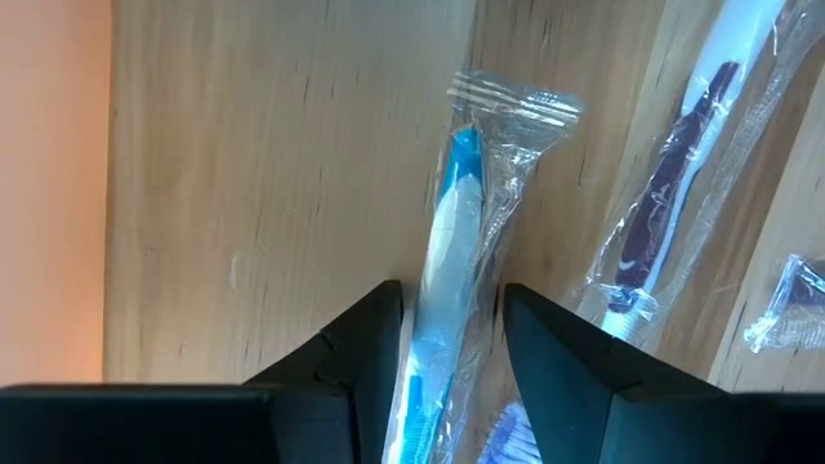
Q: To drag the dark-handled wrapped toothbrush at (x=670, y=193) away from the blue-handled toothbrush at (x=444, y=245), should I pull it leftward in the picture?
A: No.
Q: To retreat from the dark-handled wrapped toothbrush at (x=670, y=193), should a gripper at the image's centre head right or left in the picture?
A: Left.
